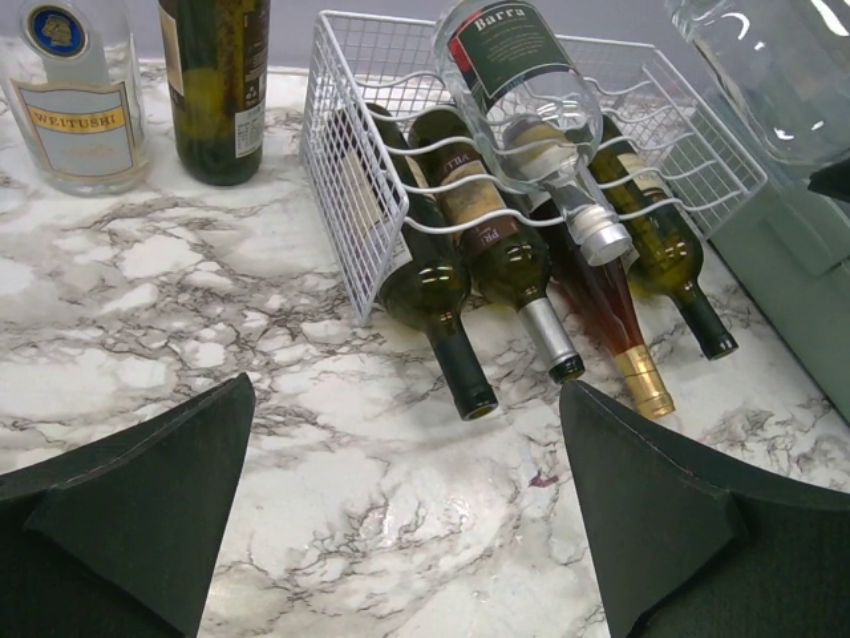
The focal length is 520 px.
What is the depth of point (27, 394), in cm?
33.3
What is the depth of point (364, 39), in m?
0.427
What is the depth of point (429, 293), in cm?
39.0
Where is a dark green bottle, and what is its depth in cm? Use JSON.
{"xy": [217, 39], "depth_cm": 35.9}
